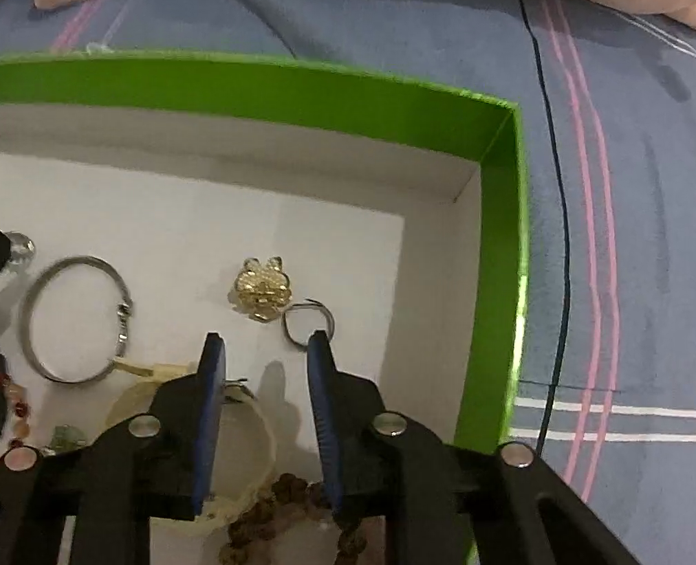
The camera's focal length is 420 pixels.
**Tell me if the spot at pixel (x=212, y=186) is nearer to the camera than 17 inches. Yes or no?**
yes

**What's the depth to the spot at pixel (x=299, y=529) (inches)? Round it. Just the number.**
6

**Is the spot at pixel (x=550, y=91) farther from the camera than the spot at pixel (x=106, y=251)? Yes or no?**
yes

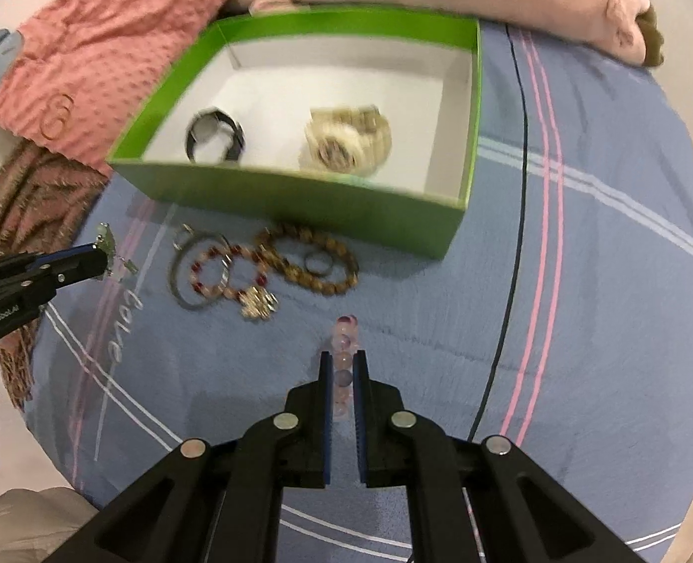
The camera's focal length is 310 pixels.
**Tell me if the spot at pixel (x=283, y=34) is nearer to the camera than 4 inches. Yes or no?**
no

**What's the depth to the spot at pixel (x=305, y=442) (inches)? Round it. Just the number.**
3

